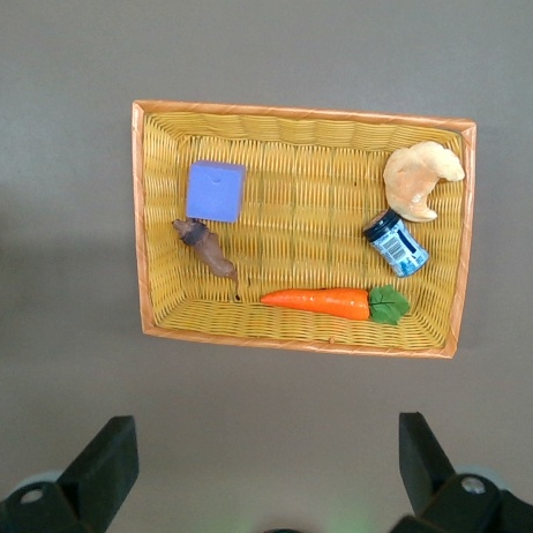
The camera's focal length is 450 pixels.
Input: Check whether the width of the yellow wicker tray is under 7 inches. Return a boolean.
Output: false
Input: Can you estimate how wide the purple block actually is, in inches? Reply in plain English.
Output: The real-world width of the purple block is close to 2.4 inches.
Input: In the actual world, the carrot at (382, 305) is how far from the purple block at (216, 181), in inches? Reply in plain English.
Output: Taking depth into account, the carrot at (382, 305) and the purple block at (216, 181) are 10.1 inches apart.
